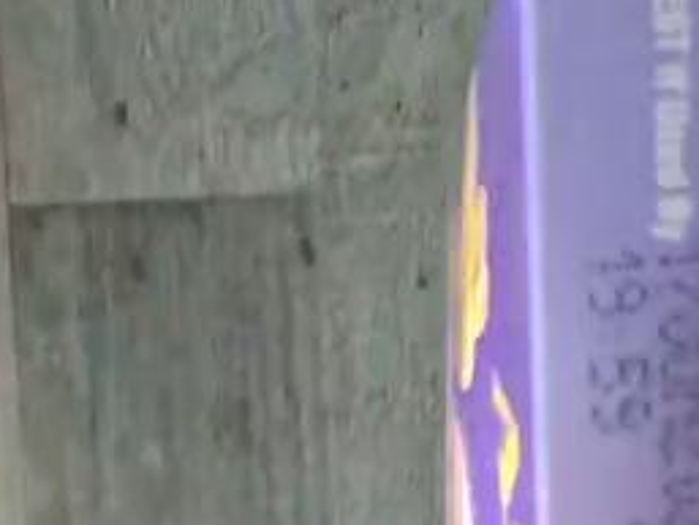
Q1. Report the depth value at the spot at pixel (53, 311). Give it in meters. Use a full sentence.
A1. The distance between the lens and the spot at pixel (53, 311) is 0.443 m.

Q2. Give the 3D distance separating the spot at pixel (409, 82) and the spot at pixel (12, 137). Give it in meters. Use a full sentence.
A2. The direct distance between the spot at pixel (409, 82) and the spot at pixel (12, 137) works out to 0.108 m.

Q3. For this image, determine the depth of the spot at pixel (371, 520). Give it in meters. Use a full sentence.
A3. The camera is separated from the spot at pixel (371, 520) by 0.444 m.

